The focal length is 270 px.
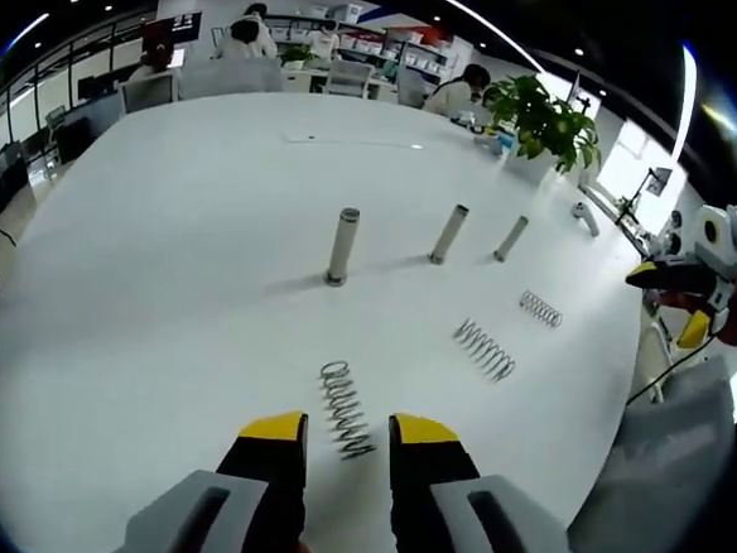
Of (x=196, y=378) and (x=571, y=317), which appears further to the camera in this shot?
(x=571, y=317)

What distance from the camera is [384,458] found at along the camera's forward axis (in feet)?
0.382

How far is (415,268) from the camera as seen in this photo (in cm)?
22.9

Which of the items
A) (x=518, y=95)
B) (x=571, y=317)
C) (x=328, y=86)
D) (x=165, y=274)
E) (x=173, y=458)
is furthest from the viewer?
(x=328, y=86)

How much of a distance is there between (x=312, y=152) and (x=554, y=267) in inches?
15.64

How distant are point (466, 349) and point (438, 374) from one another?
0.035 meters

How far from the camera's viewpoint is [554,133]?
0.529 metres

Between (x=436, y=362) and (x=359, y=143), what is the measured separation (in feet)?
1.350

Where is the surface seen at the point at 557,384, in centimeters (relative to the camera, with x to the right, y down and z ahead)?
(16.9, 9.1, 17.8)

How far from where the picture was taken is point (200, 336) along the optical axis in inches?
5.35

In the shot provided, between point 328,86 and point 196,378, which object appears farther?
point 328,86

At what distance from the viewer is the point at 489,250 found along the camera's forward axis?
289mm

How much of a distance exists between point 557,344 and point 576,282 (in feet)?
0.594

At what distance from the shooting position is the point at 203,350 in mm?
131

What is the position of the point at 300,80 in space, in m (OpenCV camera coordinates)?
(-0.644, -2.019, 2.116)

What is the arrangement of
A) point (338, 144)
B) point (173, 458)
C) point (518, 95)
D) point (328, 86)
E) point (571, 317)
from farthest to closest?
1. point (328, 86)
2. point (518, 95)
3. point (338, 144)
4. point (571, 317)
5. point (173, 458)

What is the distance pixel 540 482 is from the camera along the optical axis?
0.114 metres

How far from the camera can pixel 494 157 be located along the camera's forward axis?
74.8cm

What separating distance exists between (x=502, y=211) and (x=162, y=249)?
0.464m

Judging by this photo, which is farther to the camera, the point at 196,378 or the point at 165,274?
the point at 165,274

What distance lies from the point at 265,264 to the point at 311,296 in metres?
0.045

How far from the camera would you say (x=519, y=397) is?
16.2cm

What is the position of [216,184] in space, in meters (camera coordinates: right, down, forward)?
(-0.168, -0.106, 0.252)
